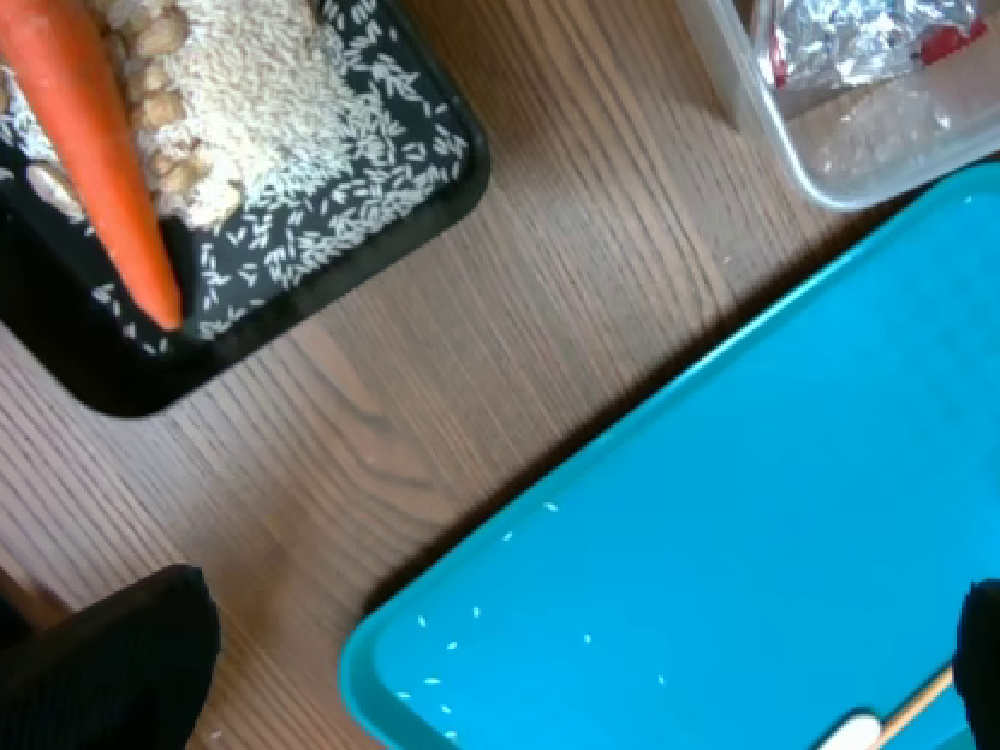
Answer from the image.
### If this photo were mirrored left to right, would the part of the black tray @ (22, 256) end up on the left half?
[A] no [B] yes
A

### From which side should air be blown at the carrot @ (39, 20) to move it toward the photo's middle, right or left?
[A] right [B] left
B

